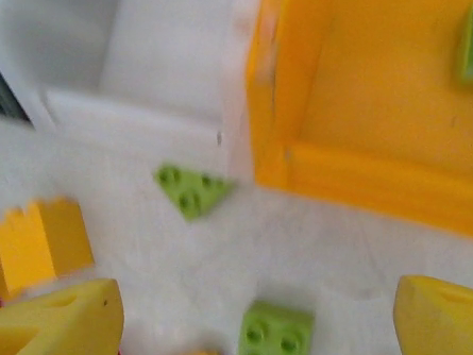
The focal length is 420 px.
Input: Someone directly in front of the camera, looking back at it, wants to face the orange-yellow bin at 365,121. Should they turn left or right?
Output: Left.
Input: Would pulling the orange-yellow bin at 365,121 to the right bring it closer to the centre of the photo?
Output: No.
